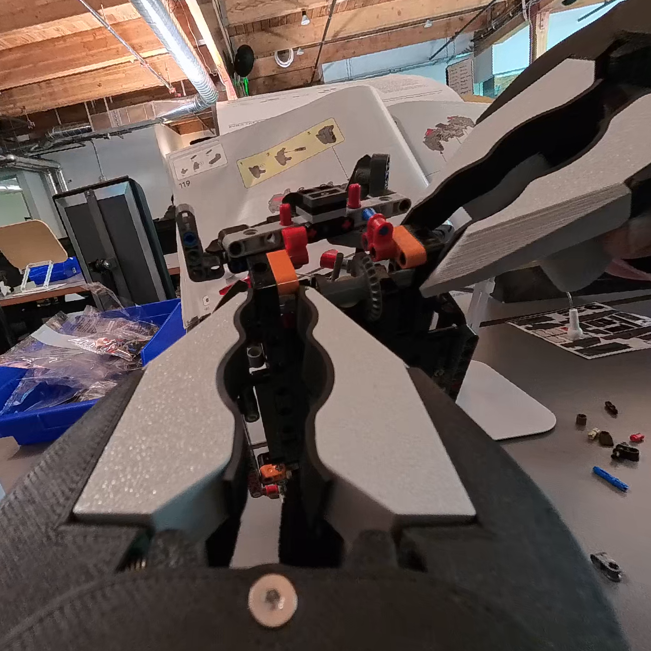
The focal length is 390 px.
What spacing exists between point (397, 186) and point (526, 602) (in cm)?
33.3

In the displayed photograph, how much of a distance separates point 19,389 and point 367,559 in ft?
1.935

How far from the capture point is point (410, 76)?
21.19 inches

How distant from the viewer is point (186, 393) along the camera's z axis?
0.083 m

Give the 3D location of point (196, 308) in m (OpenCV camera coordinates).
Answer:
(-0.123, -0.015, 0.344)

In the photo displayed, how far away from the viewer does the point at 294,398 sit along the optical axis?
0.161m

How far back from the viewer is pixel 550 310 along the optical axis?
26.95 inches

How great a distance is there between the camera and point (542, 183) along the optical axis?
14.3 centimetres

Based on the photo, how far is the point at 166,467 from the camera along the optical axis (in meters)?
0.067

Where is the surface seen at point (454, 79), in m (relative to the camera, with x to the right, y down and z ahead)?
(1.203, -2.425, 4.085)

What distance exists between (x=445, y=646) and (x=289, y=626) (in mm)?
18

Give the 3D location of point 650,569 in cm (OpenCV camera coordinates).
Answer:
(19.1, 14.7, 25.9)

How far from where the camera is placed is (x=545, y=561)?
0.201ft

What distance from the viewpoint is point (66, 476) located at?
0.205 feet

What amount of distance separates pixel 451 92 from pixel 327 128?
0.197 metres

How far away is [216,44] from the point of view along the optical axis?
13.187 feet
